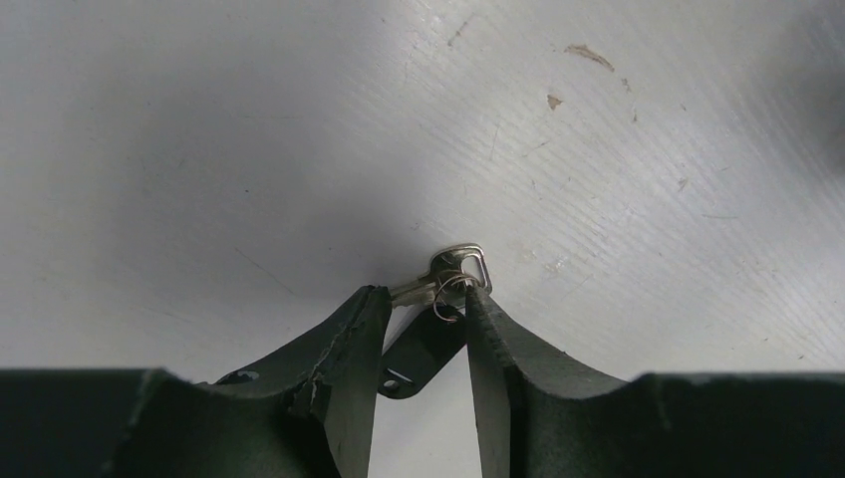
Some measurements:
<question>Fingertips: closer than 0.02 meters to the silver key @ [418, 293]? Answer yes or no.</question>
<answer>Yes.</answer>
